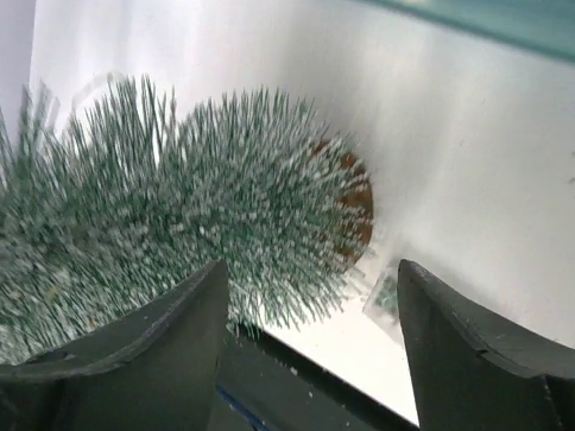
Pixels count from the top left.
[request] Can you tell if pixel (x=5, y=286) is more than 40 centimetres away from the camera?
A. No B. Yes
[reply] A.
[request] I'd like the distance from the camera to pixel (x=153, y=390).
A. 5 centimetres B. 8 centimetres C. 3 centimetres D. 2 centimetres
[reply] B.
[request] Determine the additional camera distance of pixel (x=495, y=183) over pixel (x=399, y=306).
A. 1 centimetre B. 3 centimetres C. 10 centimetres D. 5 centimetres
[reply] C.
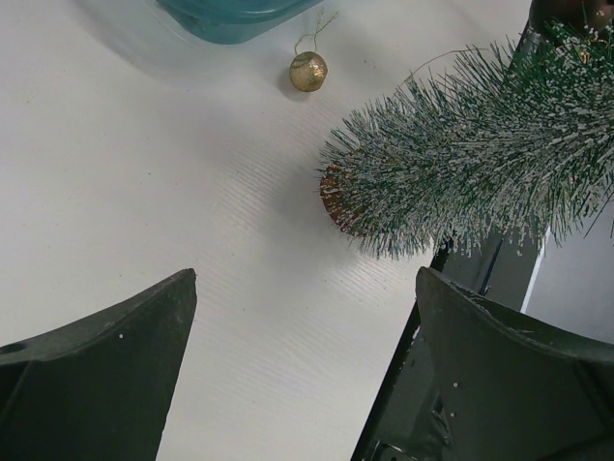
[request] Can you tell if pixel (x=504, y=321) is more than 4 centimetres away from the camera?
A. No B. Yes
[reply] B.
[request] I'd like the distance from the camera to pixel (x=423, y=220).
A. 12 centimetres B. 6 centimetres C. 26 centimetres D. 56 centimetres
[reply] C.
[request] Determine the additional camera distance of pixel (x=488, y=268) over pixel (x=438, y=137).
A. 31 centimetres B. 20 centimetres
[reply] B.
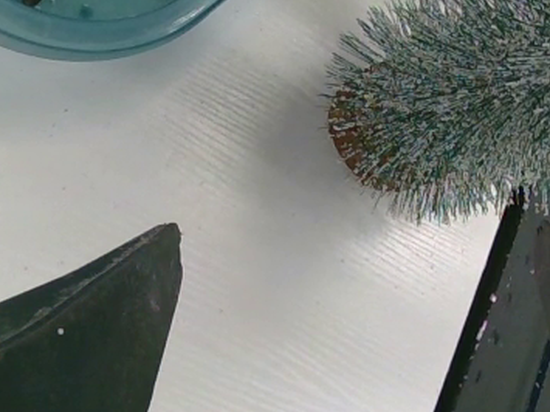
[request] Can you tell if pixel (x=135, y=51) is more than 60 centimetres away from the camera?
A. Yes B. No
[reply] B.
[request] I'd like the distance from the camera to pixel (x=158, y=350).
A. 14 centimetres B. 21 centimetres C. 32 centimetres D. 49 centimetres
[reply] A.
[request] Determine the additional camera distance of pixel (x=451, y=217) over pixel (x=493, y=24).
A. 16 centimetres B. 25 centimetres
[reply] A.
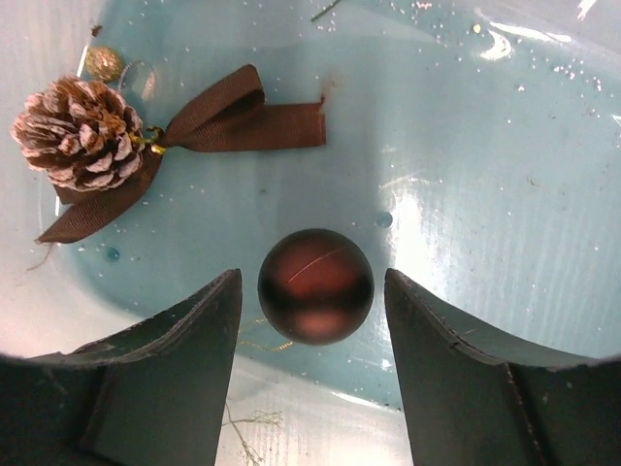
[request] Can you tell if pixel (x=227, y=345) is more than 8 centimetres away from the camera?
A. Yes B. No
[reply] A.
[request] I'd like the distance from the camera to pixel (x=232, y=447).
A. 13 centimetres B. 21 centimetres C. 8 centimetres D. 5 centimetres
[reply] B.
